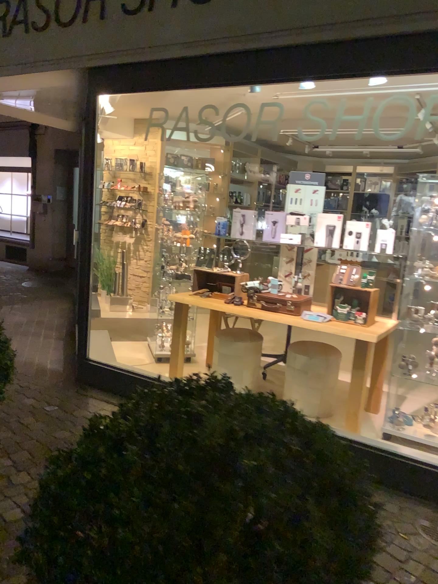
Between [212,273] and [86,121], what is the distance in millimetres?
1533

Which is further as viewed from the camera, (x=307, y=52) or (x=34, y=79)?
(x=34, y=79)

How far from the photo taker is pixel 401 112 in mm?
2533

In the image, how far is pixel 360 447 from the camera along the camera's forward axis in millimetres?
2758

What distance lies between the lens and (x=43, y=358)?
14.3 feet

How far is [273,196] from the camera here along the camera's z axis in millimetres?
4277

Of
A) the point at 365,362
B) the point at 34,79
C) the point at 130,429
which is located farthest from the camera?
the point at 34,79

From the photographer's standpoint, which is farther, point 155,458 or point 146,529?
point 155,458

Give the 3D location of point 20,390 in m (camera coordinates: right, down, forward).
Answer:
(-1.45, 0.77, 3.58)

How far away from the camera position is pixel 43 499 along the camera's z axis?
1.11 metres

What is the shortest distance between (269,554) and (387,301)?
2.80m

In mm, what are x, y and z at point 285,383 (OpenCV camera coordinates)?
(505, 736, 3670)

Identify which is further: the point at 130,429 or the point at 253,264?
the point at 253,264

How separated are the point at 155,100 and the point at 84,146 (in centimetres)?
70

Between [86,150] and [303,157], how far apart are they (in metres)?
1.68

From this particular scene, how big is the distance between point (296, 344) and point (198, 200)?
1623mm

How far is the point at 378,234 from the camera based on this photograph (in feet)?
11.7

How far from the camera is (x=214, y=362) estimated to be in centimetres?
389

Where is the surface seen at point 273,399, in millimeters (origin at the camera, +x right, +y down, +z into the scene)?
(159, 325, 1393)

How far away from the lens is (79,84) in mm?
3637

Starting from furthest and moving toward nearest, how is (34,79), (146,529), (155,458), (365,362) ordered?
(34,79)
(365,362)
(155,458)
(146,529)

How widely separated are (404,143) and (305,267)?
145cm

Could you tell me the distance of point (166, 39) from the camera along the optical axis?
311cm
